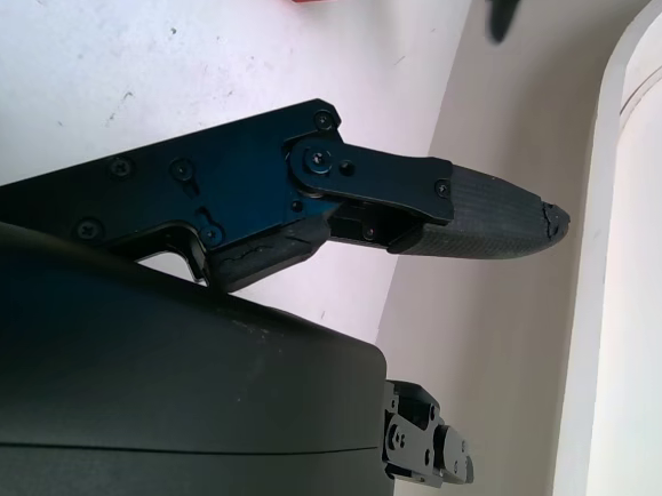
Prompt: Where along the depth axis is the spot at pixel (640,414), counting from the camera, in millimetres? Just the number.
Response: 732

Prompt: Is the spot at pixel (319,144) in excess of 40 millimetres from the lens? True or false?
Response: true

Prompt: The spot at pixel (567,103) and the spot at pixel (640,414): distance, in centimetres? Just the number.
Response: 60.0

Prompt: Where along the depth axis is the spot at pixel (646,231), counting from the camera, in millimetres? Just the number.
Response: 845

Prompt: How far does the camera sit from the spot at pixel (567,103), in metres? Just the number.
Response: 0.895

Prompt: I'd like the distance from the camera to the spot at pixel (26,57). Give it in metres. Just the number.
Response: 0.192

